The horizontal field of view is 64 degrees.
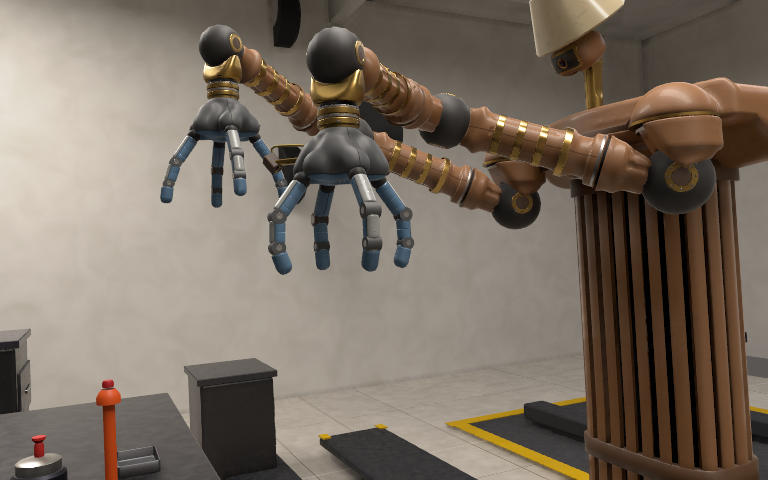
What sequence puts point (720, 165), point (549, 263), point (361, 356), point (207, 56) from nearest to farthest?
1. point (207, 56)
2. point (720, 165)
3. point (361, 356)
4. point (549, 263)

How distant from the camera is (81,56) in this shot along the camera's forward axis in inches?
220.45

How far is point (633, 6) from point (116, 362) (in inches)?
272.68

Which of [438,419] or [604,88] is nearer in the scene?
[438,419]

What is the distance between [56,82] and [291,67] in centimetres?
220.9

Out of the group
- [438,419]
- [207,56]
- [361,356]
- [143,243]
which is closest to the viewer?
[207,56]

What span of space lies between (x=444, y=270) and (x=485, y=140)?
599.7 centimetres

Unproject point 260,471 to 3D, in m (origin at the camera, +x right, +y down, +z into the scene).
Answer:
(-0.750, 1.405, 3.740)

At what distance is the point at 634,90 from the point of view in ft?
28.11

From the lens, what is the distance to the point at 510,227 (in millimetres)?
1557

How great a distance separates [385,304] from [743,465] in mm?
5582

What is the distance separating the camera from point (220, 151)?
122.6 cm

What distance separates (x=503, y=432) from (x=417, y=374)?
2284 mm

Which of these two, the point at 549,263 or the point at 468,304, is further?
the point at 549,263

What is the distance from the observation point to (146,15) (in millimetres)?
5854

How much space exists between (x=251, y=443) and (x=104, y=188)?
3100mm

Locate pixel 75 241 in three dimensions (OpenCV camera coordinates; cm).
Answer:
(-276.1, 1.3, 551.6)

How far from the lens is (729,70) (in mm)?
7490

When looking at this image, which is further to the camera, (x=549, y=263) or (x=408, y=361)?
(x=549, y=263)

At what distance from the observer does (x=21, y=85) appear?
17.671 ft

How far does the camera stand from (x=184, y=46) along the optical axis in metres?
5.99

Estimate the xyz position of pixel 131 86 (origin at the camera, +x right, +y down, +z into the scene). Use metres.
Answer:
(-2.364, -1.437, 5.771)

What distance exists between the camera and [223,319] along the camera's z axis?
604.2 centimetres
